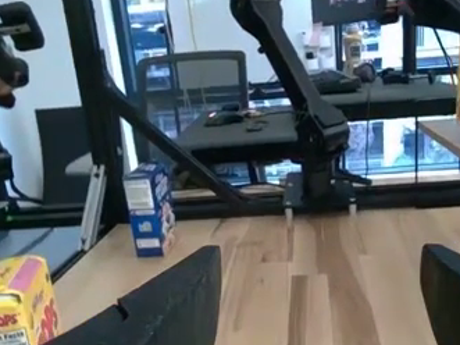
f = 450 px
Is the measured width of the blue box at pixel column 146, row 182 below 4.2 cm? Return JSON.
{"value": false}
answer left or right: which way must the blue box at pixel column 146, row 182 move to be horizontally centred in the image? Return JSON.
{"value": "right"}
